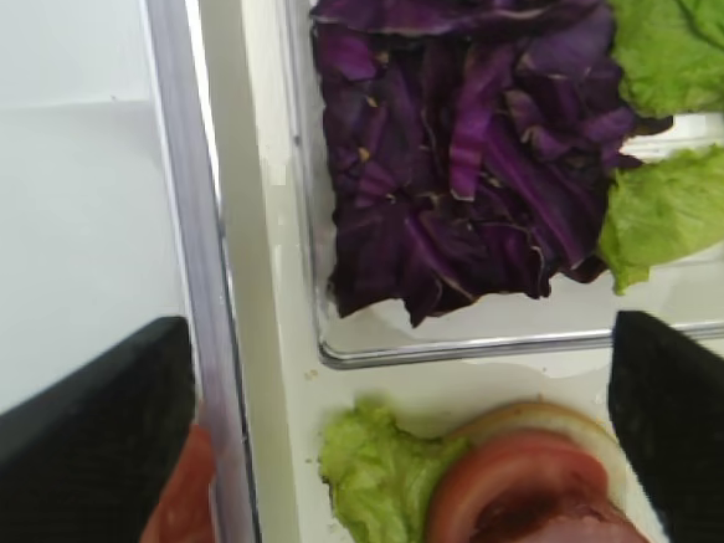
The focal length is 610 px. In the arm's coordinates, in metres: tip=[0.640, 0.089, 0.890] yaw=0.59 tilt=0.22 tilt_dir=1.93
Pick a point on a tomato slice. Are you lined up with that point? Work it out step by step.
Tomato slice: at (528, 465)
Spot straight below the gripper: (387, 267)
Error right in the image: about 0.045 m
Error up in the image: about -0.064 m
Image right, in the arm's axes = (cos(yaw), sin(yaw)) = (cos(0.59), sin(0.59)) = (0.831, 0.556)
Image up, in the arm's axes = (-sin(yaw), cos(yaw)) = (-0.556, 0.831)
Move = error right * image right + error up * image up = 0.045 * (0.831, 0.556) + (-0.064) * (-0.556, 0.831) = (0.073, -0.028) m
Goal = tip + move = (0.640, 0.089) + (0.073, -0.028) = (0.713, 0.061) m
Distance to move = sqrt(0.073^2 + (-0.028)^2) = 0.078 m
Lined up (within 0.02 m)? 0.078 >= 0.02, so no
